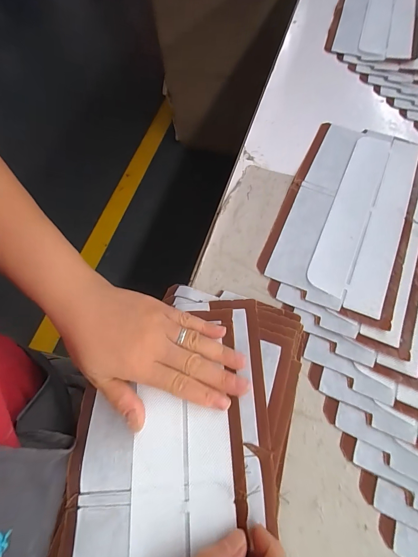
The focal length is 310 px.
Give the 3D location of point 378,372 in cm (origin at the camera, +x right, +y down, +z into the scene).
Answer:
(13.5, 7.5, 25.2)

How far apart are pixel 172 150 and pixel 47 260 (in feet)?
4.541

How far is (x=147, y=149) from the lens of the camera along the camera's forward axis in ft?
4.872

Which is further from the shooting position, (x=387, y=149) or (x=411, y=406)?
(x=387, y=149)

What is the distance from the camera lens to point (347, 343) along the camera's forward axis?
0.865ft

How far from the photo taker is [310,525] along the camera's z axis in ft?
0.728

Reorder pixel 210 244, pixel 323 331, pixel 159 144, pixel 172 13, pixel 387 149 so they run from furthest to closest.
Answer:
pixel 159 144, pixel 172 13, pixel 387 149, pixel 210 244, pixel 323 331

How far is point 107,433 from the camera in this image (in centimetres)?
23.9

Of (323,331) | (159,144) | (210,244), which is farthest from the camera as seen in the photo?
(159,144)

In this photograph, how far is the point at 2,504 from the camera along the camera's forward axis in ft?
0.510

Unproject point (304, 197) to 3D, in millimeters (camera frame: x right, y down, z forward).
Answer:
(102, -86, 328)

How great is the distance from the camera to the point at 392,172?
0.332 meters

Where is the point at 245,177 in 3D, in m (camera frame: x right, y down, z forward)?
(0.041, -0.113, 0.342)

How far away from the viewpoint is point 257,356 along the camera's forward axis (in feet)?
0.846

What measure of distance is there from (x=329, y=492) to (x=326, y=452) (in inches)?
0.97

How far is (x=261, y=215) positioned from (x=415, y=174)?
175 mm

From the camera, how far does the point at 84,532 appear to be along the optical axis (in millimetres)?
215

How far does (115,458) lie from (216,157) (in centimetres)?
142.4

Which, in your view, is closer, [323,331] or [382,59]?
[323,331]

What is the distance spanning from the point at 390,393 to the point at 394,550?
9.8 centimetres

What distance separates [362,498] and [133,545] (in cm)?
15.8

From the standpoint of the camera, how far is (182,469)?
0.745ft
